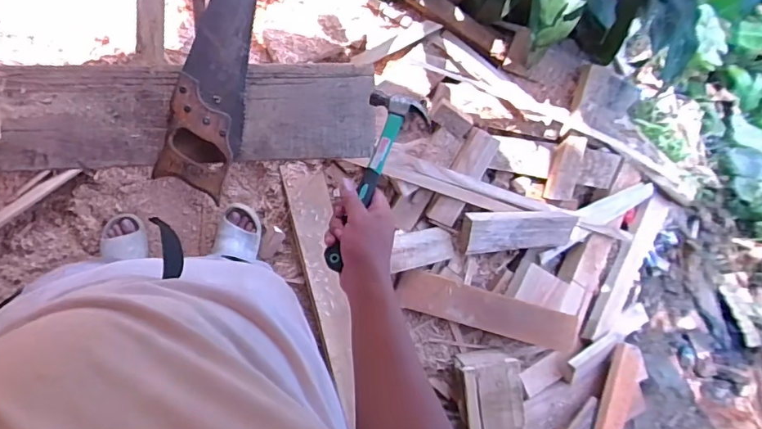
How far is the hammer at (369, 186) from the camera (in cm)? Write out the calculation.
Edges: (391, 95), (339, 272)
Actual size across the line of sight ≈ 24.4 cm
Apparent size = sqrt((391 - 339)^2 + (272 - 95)^2) = 184 px
Focal length ≈ 490 px
Distance from the camera = focal length * actual size / apparent size = 490 * 24.4 / 184 = 65.0 cm
